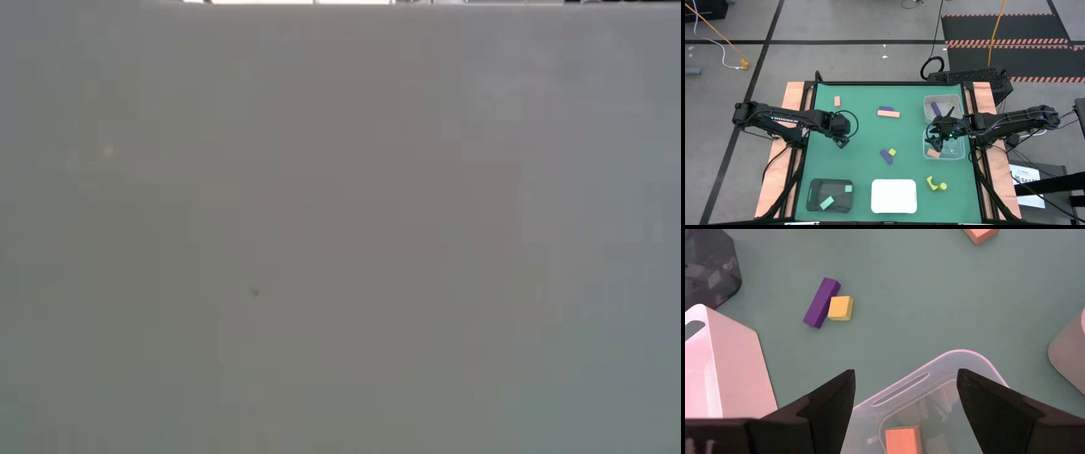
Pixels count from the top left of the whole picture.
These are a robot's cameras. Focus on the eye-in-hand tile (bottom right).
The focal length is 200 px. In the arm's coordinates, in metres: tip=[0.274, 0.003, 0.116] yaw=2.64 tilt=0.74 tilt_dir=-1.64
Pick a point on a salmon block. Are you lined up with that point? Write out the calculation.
Salmon block: pixel (903, 440)
Going straight down, the gripper lands at: (936, 392)
Error right in the image ≈ -0.030 m
Error up in the image ≈ -0.046 m
Image right, in the arm's axes = (cos(yaw), sin(yaw)) = (cos(2.64), sin(2.64)) = (-0.877, 0.481)
Image up, in the arm's axes = (-sin(yaw), cos(yaw)) = (-0.481, -0.877)
Move = error right × image right + error up × image up = -0.030 × (-0.877, 0.481) + (-0.046) × (-0.481, -0.877) = (0.048, 0.026) m
Target = tip + move = (0.274, 0.003) + (0.048, 0.026) = (0.322, 0.029) m
Length of the move = √(0.048² + 0.026²) = 0.055 m
Lined up (within 0.02 m)? 0.055 ≥ 0.02, so no
